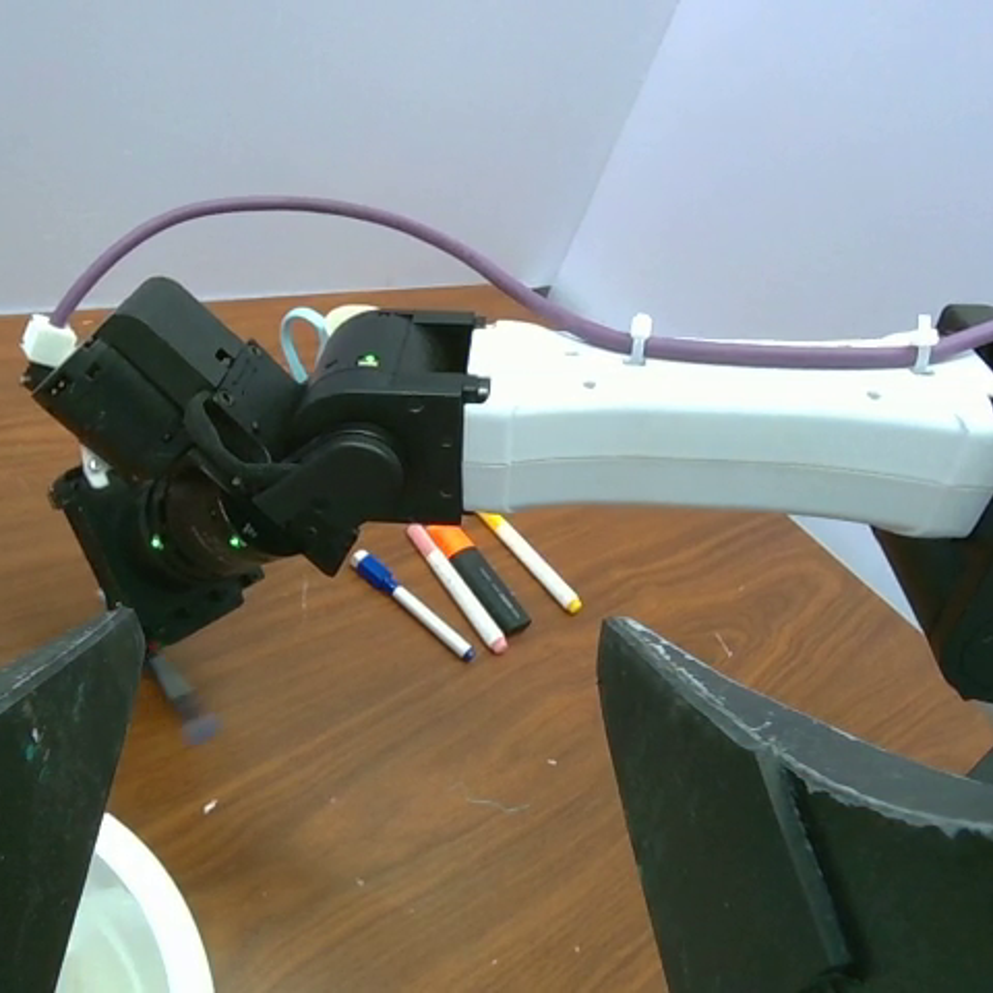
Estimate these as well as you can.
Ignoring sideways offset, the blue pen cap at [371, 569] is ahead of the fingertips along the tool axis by 26.6 cm.
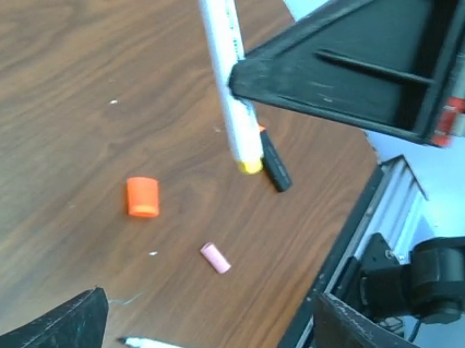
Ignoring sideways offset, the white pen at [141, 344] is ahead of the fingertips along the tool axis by 7.5 cm.
